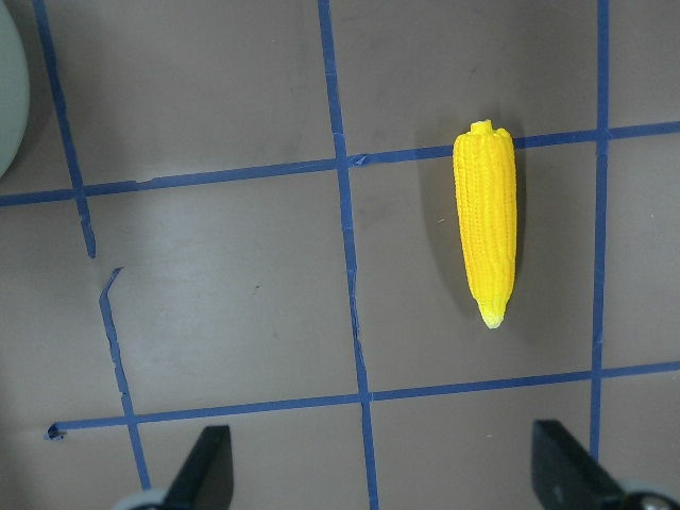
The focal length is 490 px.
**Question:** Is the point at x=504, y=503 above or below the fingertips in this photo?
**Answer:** below

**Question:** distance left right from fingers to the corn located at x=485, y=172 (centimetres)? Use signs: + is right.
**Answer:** 10.3

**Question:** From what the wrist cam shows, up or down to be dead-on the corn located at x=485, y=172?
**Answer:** up

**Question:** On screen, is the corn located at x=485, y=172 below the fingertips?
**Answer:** no

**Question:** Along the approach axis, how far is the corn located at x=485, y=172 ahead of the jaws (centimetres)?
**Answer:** 25.9

